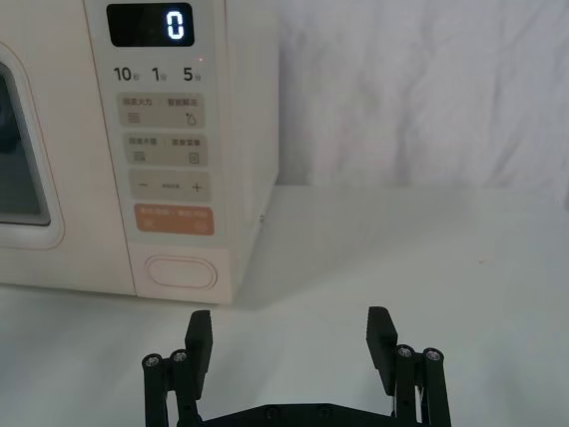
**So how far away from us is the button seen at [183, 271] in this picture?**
300 millimetres or so.

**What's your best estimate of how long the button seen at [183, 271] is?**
My estimate is 56 millimetres.

